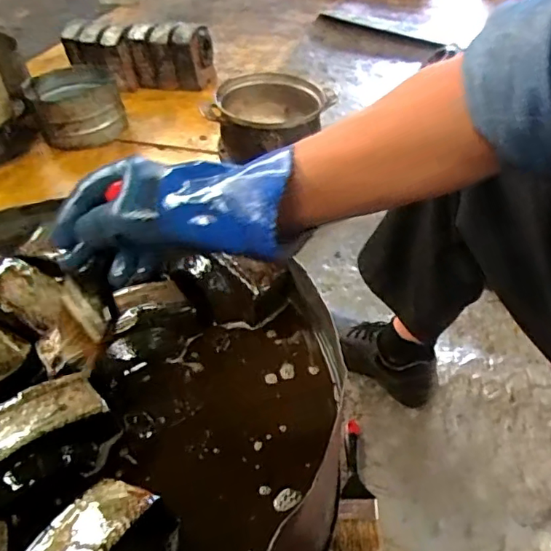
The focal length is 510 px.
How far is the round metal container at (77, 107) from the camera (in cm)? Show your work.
Edge pixels: (29, 105), (124, 105)
True span ≈ 30.1 cm
Span in the image = 124 - 29 = 95 px
Depth = focal length · true span / span in the image = 510 · 30.1 / 95 = 161.6 cm
